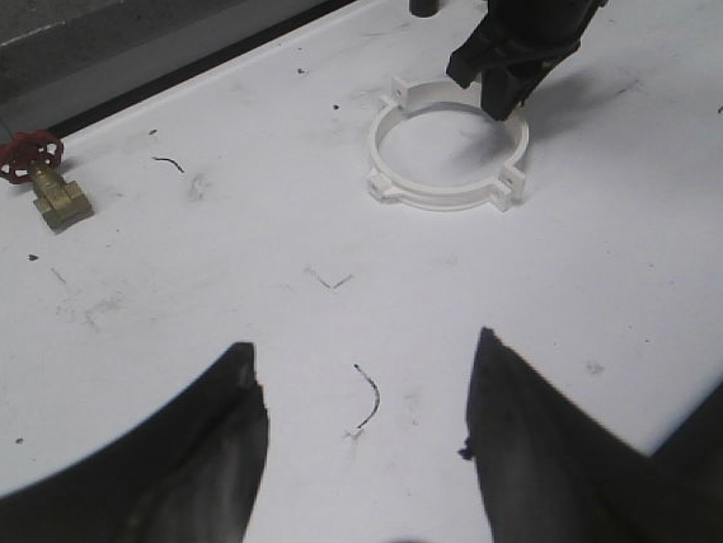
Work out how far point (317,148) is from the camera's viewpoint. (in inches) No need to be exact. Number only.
20
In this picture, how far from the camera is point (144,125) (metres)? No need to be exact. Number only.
0.54
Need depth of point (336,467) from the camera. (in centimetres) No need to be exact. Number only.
36
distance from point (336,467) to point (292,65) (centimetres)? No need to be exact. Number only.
38
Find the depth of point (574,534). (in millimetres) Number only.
77
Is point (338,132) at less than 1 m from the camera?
Yes
